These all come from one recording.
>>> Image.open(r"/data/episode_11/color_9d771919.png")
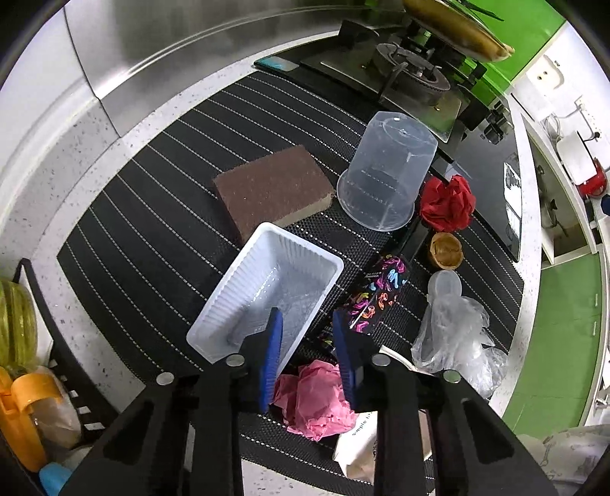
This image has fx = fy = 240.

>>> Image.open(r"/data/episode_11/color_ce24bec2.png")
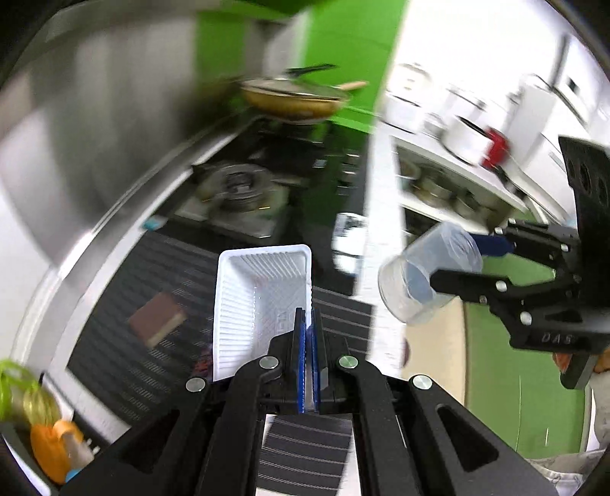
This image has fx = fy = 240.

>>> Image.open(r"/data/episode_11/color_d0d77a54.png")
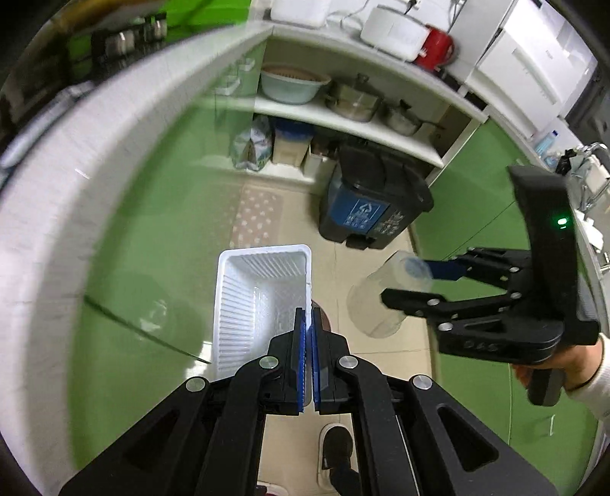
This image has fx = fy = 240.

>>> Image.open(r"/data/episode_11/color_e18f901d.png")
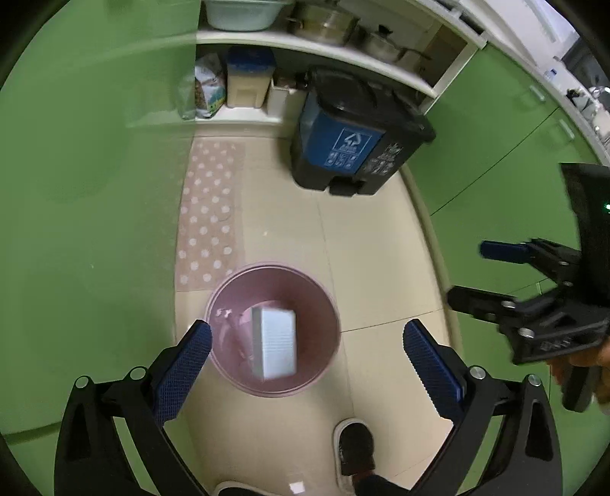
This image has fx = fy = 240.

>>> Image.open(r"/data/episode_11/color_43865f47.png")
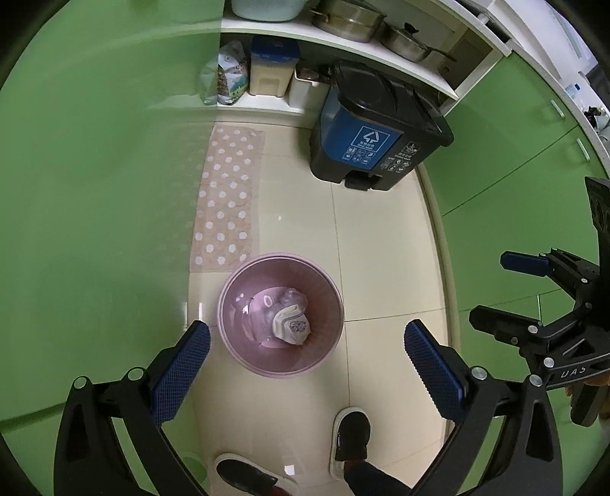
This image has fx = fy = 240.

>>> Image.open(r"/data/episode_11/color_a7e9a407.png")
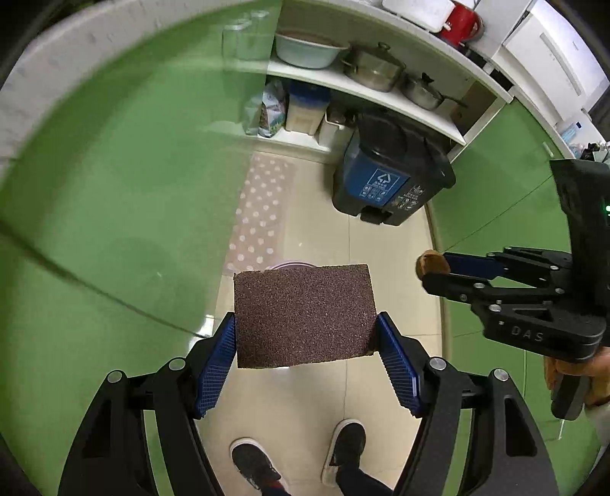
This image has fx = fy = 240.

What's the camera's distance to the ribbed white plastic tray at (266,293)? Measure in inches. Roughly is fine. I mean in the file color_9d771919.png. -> around 6 inches
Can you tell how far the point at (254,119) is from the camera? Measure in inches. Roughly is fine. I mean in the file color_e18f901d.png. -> around 30 inches
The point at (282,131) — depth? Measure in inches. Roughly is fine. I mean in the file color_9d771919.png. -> around 7 inches
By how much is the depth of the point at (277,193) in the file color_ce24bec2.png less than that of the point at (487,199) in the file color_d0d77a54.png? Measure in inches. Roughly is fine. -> 9 inches
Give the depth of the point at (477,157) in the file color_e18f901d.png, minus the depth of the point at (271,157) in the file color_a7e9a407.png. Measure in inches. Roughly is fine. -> -17 inches
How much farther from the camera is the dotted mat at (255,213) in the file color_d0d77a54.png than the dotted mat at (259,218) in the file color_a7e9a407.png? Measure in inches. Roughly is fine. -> 6 inches
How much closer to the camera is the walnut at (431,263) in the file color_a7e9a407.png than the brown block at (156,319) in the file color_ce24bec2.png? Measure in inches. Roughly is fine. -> 3 inches
